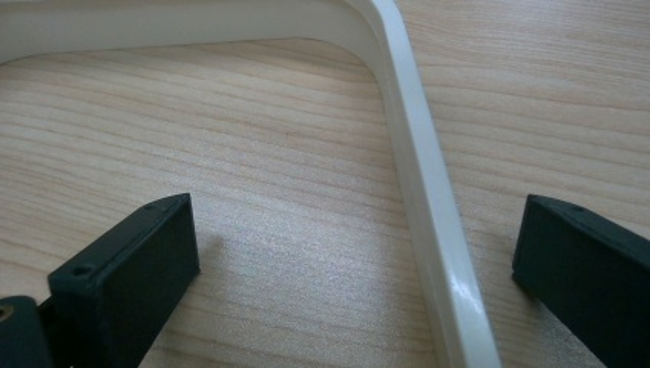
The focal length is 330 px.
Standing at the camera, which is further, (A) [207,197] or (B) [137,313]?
(A) [207,197]

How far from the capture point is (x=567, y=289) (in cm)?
7.1

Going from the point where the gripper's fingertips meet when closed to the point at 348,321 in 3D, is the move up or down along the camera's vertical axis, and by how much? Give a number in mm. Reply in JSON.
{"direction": "down", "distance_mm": 32}

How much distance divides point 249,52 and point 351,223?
85 mm

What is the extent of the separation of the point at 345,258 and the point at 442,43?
101 millimetres

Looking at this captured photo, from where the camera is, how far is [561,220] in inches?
2.78

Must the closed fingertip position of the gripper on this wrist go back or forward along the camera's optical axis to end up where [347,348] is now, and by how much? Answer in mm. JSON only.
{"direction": "back", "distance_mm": 22}

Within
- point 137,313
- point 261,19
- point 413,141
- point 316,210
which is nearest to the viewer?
point 137,313

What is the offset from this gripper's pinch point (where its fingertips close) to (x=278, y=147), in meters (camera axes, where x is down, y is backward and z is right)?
(-0.019, -0.006, -0.025)

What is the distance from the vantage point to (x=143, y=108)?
0.13 metres

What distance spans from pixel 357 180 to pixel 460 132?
0.141ft

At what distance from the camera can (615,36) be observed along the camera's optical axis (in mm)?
143

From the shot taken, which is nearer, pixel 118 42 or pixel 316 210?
pixel 316 210

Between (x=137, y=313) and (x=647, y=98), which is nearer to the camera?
(x=137, y=313)

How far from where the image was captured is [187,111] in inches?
4.95

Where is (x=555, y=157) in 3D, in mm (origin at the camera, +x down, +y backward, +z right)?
(-9, -117, 82)

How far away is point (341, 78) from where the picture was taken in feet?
0.43

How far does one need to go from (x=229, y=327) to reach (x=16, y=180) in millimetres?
92

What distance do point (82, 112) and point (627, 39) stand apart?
225 millimetres

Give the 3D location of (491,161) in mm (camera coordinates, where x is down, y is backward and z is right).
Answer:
(-8, -116, 58)

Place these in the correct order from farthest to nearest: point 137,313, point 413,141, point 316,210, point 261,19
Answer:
point 261,19 > point 316,210 > point 413,141 > point 137,313

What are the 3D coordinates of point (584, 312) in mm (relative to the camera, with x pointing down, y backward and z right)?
(26, -68, 53)

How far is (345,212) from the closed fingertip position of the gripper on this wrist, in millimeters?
6

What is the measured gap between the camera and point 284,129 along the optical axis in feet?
0.40

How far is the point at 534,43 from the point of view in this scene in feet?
0.46

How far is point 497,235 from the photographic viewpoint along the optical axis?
104 millimetres

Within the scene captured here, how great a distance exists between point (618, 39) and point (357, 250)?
0.15m
